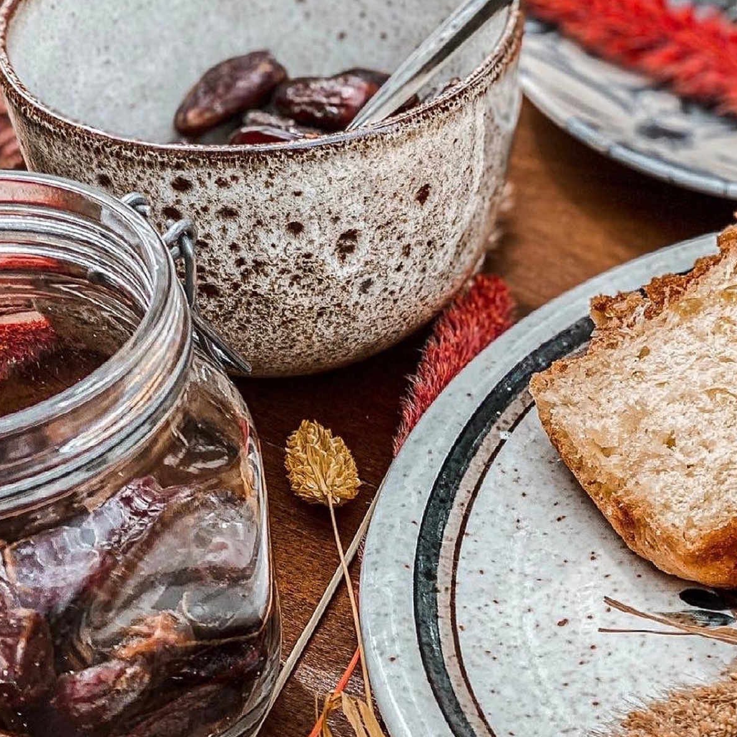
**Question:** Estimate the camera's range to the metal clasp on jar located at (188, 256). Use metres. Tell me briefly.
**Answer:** The depth of the metal clasp on jar located at (188, 256) is 0.436 m.

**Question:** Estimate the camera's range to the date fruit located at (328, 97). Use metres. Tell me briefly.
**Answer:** The depth of the date fruit located at (328, 97) is 0.510 m.

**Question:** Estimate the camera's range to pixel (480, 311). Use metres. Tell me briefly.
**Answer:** The depth of pixel (480, 311) is 0.519 m.

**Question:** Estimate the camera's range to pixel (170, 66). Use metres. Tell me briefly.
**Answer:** The depth of pixel (170, 66) is 0.547 m.

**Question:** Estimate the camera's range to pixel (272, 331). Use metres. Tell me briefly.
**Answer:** The depth of pixel (272, 331) is 0.483 m.

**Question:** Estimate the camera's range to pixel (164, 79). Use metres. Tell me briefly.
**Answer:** The depth of pixel (164, 79) is 0.547 m.

